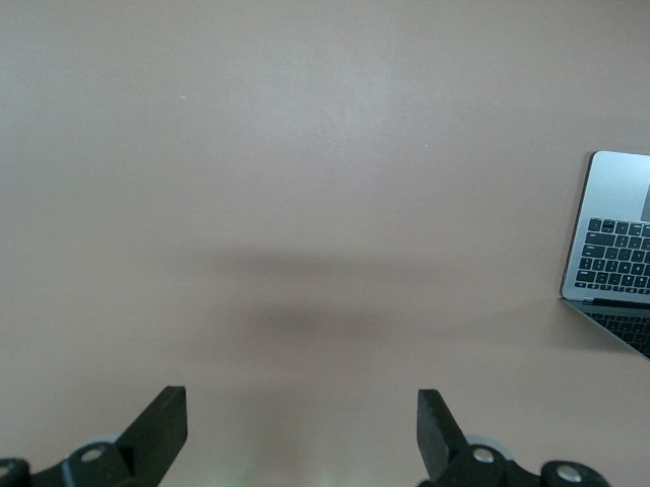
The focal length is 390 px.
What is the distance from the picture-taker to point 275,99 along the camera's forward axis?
51.6 centimetres

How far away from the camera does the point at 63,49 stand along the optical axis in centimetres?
50.4

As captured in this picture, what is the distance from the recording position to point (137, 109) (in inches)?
20.42

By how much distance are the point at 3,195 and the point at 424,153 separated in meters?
0.581

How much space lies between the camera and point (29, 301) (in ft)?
1.873

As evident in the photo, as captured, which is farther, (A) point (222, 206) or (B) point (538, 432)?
(B) point (538, 432)

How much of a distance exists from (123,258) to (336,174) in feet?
1.067

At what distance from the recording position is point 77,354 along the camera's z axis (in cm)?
58.7

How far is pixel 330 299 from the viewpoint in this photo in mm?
570

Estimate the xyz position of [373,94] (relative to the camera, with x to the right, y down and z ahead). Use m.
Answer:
(0.059, -0.201, 0.515)

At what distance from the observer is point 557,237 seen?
1.818ft

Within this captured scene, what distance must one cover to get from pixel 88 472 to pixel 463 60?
1.837 ft

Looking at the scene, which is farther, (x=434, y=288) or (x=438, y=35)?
(x=434, y=288)

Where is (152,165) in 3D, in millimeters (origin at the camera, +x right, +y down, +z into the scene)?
(-239, -112, 533)

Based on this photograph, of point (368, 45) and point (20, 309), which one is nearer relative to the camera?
point (368, 45)

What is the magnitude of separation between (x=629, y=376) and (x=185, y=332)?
0.674 m

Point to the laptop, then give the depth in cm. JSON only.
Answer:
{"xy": [614, 239], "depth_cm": 54.9}

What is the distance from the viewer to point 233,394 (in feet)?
1.967
